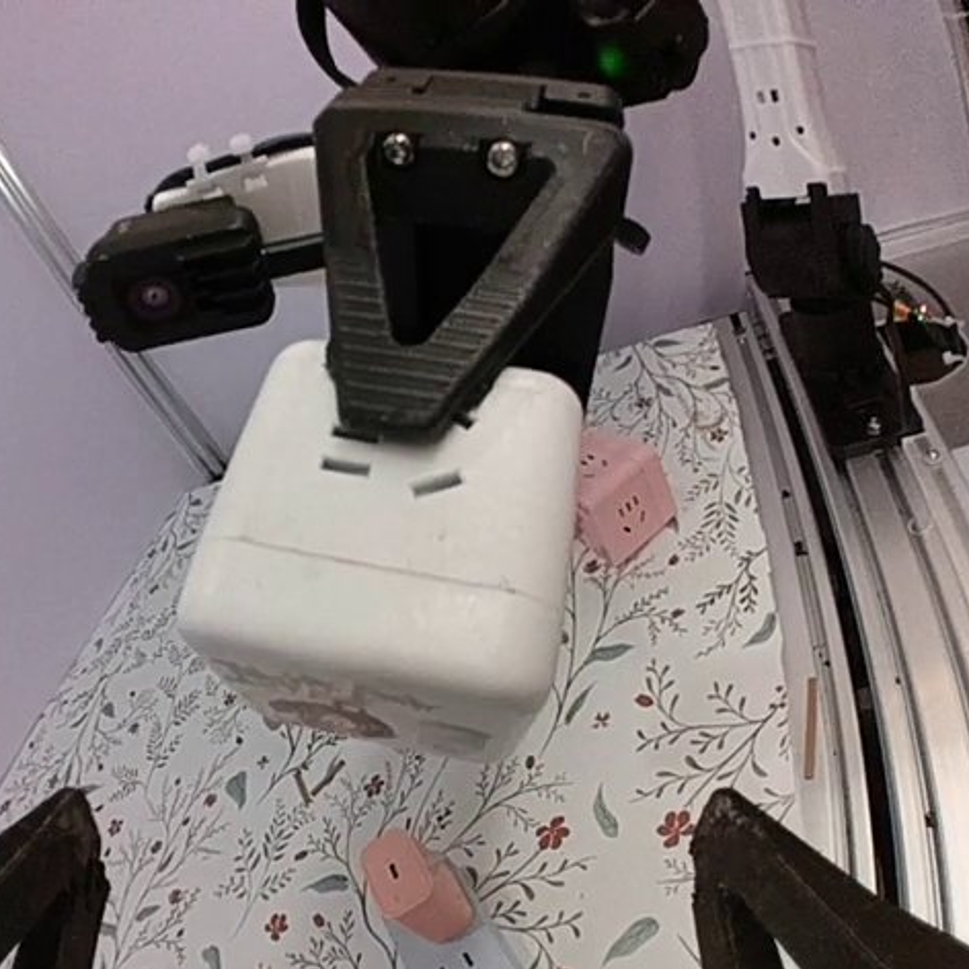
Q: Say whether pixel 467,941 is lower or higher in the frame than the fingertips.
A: lower
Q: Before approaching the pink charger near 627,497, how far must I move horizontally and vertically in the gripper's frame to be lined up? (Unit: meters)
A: 0.143 to the right, 0.098 down
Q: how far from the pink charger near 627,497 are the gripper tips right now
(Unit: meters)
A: 0.359
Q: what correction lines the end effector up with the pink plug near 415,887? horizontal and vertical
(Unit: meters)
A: 0.008 to the right, 0.173 down
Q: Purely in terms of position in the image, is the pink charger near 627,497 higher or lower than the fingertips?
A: higher
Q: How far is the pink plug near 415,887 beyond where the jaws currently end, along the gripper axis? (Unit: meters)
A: 0.100
